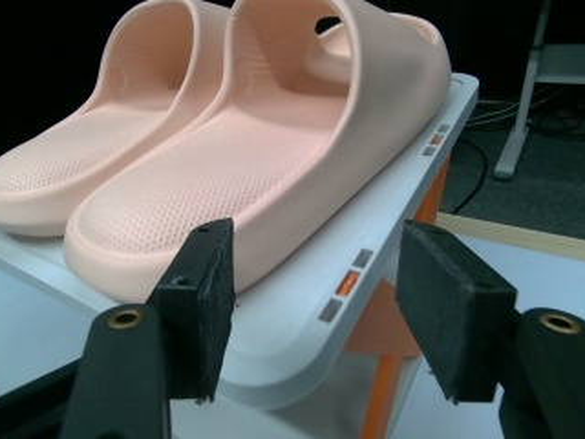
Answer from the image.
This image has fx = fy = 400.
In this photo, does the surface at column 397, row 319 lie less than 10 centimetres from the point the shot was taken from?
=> no
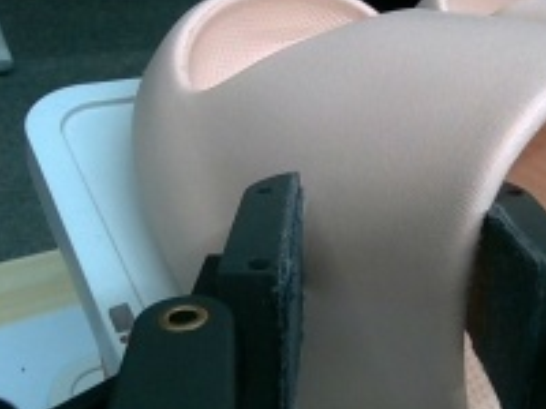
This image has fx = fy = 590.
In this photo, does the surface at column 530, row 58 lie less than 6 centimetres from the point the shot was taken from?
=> no
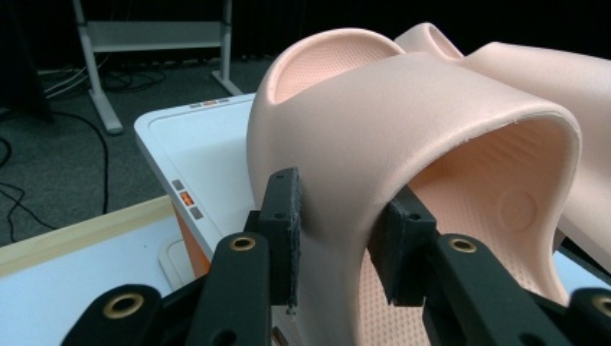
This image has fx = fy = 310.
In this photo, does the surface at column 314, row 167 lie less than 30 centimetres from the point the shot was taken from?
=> yes
